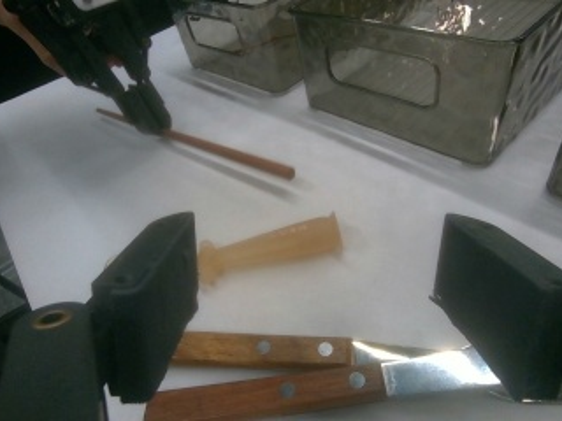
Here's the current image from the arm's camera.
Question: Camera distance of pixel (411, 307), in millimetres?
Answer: 175 millimetres.

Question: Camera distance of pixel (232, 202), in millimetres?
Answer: 251 millimetres.

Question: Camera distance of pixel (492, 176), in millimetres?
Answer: 221 millimetres.

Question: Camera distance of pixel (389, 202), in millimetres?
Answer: 223 millimetres.

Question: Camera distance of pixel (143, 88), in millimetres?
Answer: 297 millimetres.

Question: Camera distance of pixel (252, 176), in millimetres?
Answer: 266 millimetres.

